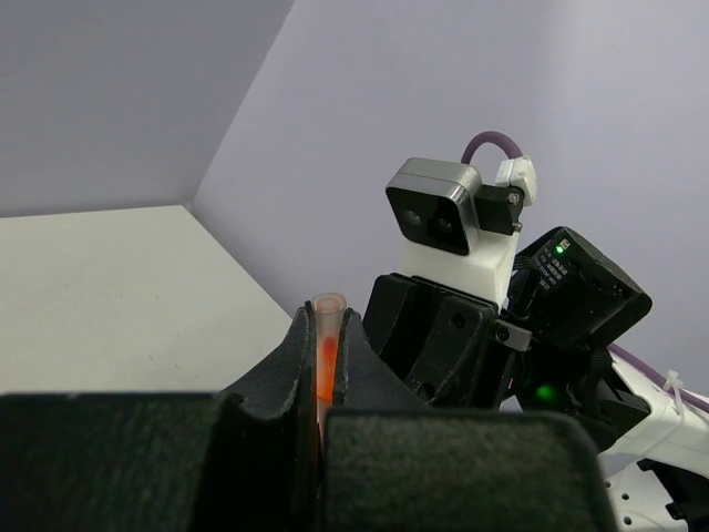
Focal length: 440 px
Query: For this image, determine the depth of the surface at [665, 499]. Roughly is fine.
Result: 41 cm
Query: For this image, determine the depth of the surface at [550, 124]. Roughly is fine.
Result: 62 cm
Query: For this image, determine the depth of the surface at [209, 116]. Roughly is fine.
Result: 80 cm
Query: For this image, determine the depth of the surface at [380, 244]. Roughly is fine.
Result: 78 cm
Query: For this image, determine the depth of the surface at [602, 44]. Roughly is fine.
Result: 58 cm
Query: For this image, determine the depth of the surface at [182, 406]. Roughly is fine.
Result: 4 cm
